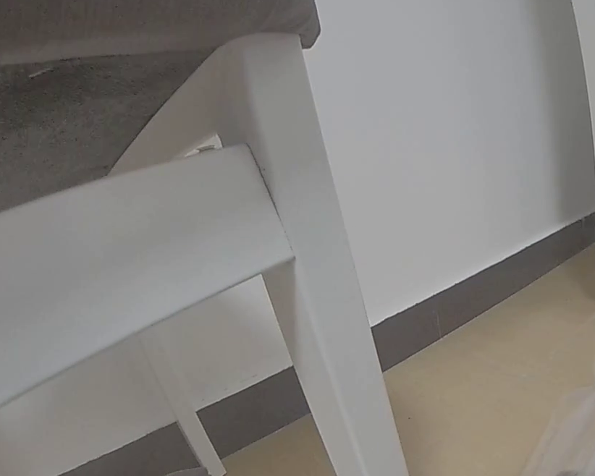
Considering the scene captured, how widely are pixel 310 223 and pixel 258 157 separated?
2.7 centimetres

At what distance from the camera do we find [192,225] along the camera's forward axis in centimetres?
10.4

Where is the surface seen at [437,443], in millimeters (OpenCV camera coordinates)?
(177, 268, 420)

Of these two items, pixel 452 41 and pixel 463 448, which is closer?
pixel 463 448

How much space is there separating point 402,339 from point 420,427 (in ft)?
0.644

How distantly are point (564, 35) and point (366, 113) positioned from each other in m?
0.671

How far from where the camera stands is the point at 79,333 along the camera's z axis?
84mm

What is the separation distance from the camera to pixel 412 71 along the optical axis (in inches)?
23.76

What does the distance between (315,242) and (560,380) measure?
1.739ft

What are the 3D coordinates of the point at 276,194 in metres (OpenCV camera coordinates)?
(-0.007, -0.013, 0.118)

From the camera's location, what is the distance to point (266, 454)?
1.654 feet

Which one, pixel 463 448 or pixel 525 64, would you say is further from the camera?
pixel 525 64

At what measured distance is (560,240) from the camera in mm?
800

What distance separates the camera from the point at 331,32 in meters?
0.546

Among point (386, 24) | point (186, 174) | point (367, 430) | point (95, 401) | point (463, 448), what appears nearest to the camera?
point (186, 174)

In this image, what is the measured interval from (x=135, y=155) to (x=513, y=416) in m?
0.517

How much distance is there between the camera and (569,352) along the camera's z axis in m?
0.490

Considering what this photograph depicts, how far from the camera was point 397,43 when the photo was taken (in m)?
0.589

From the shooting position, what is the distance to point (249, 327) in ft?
1.771

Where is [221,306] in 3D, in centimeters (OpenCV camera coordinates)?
(-10.8, 9.3, 52.5)

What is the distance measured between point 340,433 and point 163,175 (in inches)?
4.64

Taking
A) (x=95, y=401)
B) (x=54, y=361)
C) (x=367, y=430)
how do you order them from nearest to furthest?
(x=54, y=361) → (x=367, y=430) → (x=95, y=401)

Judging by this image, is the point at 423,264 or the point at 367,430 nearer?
the point at 367,430
